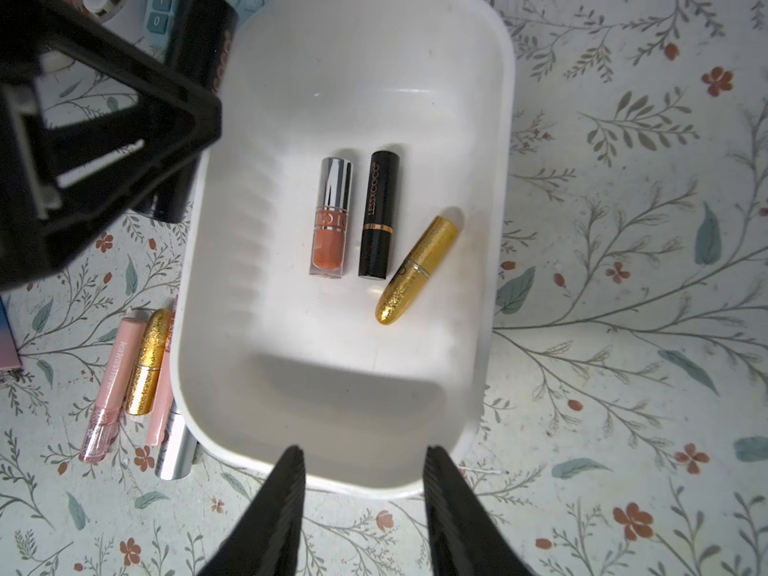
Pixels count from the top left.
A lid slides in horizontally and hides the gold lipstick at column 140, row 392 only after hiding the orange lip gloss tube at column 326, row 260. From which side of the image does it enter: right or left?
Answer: right
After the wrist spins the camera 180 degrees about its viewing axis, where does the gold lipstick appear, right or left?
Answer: right
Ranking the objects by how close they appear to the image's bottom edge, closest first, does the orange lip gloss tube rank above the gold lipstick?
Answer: no
